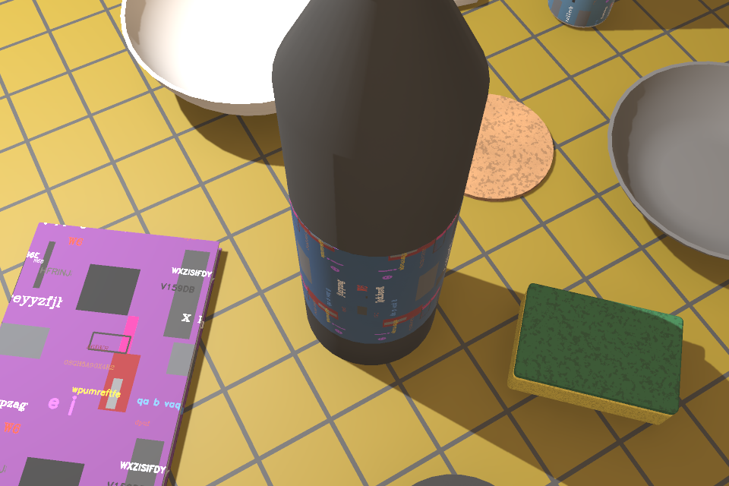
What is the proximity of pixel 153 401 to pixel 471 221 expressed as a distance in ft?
0.815

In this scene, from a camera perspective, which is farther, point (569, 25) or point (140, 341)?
point (569, 25)

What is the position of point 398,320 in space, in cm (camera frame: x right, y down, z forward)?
(1.9, 4.4, 42.3)

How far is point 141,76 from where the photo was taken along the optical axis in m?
0.596

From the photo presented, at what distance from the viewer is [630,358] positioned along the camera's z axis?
45.6 cm

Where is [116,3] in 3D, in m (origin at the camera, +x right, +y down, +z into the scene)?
(-0.212, -0.205, 0.634)

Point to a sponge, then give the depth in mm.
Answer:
(598, 354), 457 mm

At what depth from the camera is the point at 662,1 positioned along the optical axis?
0.642 m

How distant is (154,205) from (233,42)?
16.1 centimetres

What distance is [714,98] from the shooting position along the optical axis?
0.568m

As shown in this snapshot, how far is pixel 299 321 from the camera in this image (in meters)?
0.498

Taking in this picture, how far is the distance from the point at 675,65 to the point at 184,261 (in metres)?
0.389

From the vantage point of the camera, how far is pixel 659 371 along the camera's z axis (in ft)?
1.484

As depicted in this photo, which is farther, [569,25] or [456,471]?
[569,25]

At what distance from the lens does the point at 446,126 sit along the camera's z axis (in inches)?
10.96

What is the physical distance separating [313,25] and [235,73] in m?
0.342

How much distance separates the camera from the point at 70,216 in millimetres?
534

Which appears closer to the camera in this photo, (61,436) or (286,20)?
(61,436)
